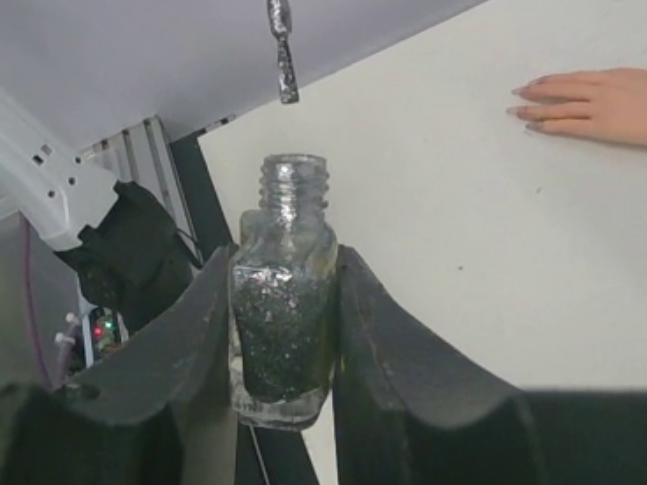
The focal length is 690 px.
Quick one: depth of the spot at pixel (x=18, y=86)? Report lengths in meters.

That's 0.764 meters.

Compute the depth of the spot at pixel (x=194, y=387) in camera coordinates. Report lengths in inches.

Roughly 3.2 inches from the viewpoint.

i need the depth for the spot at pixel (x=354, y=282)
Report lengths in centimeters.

The camera is 12.1 centimeters from the spot at pixel (x=354, y=282).

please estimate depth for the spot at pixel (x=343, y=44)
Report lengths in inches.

Close to 34.5 inches.

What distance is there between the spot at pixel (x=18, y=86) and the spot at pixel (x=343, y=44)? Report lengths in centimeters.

My estimate is 40.3 centimeters.

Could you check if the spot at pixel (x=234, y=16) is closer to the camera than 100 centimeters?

yes

